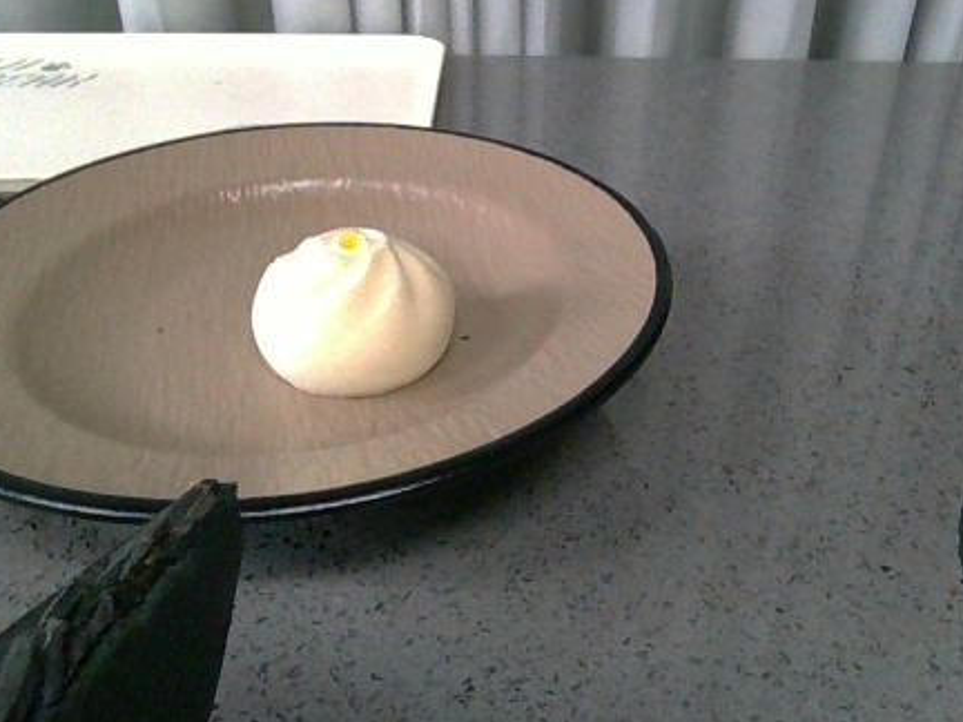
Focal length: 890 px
Q: depth check: the cream-white bun at column 351, row 315 vs the tray at column 105, row 99, which is farther
Answer in a sentence.
A: That's the tray.
Q: Tell me how wide the cream-white bun at column 351, row 315 is. Report lengths in millimetres. Tell me briefly.
A: The cream-white bun at column 351, row 315: about 57 millimetres.
Q: how far away is the grey-brown plate at column 83, row 324 from the camera in this shot
Report lengths in millimetres. Answer in a sentence.
A: Its depth is about 271 millimetres.
